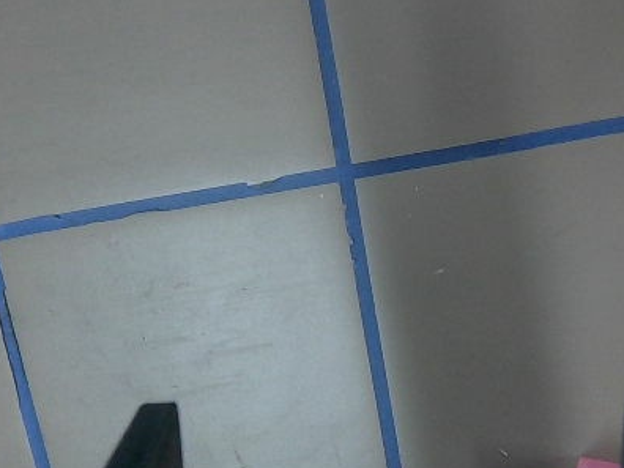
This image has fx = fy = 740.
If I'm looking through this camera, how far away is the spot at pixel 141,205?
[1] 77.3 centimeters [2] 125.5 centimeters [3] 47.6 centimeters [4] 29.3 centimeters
3
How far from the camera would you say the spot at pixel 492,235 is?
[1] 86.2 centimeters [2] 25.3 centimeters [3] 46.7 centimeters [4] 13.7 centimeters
3
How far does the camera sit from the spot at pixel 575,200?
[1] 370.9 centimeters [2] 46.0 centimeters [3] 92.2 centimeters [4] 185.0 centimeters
2
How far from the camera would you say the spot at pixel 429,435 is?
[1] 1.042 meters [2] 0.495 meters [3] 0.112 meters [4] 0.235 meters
2
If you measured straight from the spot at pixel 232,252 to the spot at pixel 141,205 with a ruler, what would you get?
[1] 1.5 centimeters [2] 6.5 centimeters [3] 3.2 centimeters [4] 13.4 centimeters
2
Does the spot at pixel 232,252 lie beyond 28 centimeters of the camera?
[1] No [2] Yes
2
